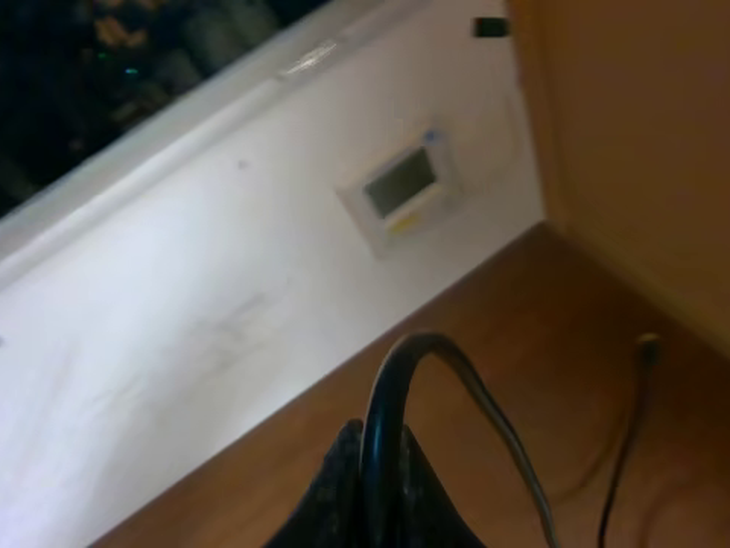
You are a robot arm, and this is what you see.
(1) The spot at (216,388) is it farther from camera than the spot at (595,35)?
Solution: Yes.
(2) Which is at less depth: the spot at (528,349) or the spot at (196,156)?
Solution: The spot at (196,156).
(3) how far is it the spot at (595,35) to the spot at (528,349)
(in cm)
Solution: 35.4 cm.
